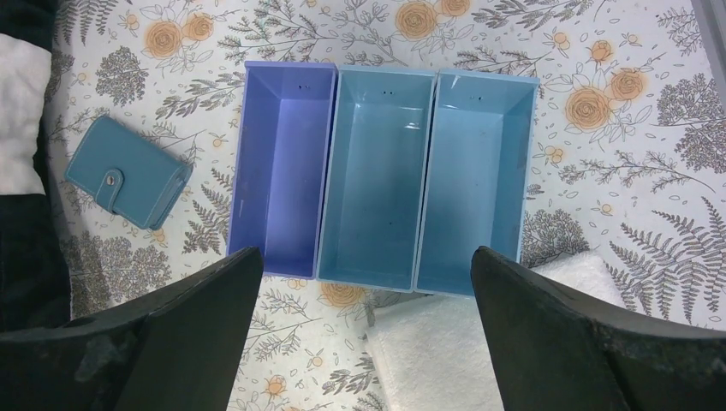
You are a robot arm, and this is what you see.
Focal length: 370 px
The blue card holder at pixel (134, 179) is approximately 10.8 cm in width.
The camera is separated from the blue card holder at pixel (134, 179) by 35.4 cm.
